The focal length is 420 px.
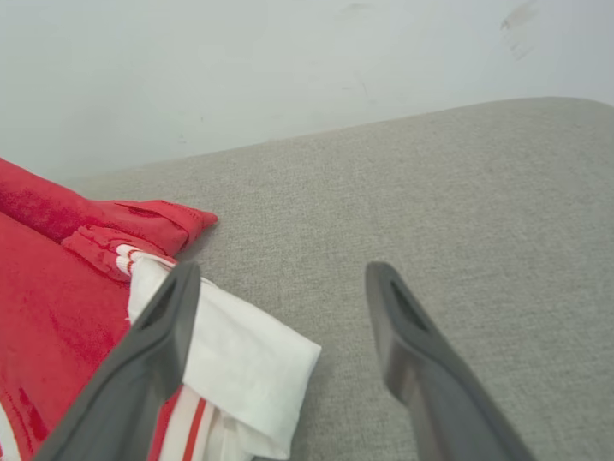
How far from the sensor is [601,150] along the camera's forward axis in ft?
1.094

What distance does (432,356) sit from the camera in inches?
3.15

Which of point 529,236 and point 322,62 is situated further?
point 322,62

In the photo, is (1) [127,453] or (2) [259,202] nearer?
(1) [127,453]

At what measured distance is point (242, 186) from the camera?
0.352 m

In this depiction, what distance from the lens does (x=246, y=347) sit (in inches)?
6.88

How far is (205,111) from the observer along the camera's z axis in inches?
23.51

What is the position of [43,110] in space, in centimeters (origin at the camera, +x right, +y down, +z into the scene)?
(-37.7, -17.2, 57.3)

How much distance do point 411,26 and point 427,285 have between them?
435 mm

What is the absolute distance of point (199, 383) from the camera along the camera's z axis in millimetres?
164

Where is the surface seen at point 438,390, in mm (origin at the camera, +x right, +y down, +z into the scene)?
(23, 28, 74)

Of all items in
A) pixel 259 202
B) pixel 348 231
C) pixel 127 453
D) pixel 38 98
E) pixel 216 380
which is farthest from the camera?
pixel 38 98

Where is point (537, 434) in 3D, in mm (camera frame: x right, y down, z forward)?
(96, 85, 174)

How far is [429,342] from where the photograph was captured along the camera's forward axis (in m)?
0.083

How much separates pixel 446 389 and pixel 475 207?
237mm

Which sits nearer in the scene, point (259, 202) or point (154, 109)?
point (259, 202)

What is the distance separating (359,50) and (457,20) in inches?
5.07

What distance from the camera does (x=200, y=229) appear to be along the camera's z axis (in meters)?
0.289

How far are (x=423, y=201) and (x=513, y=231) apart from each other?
0.061 metres

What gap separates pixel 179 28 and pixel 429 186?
1.320 feet

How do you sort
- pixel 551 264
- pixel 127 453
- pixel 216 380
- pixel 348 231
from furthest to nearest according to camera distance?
pixel 348 231 > pixel 551 264 > pixel 216 380 > pixel 127 453

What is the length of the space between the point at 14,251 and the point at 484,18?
0.590 meters

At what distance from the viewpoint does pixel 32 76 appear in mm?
545
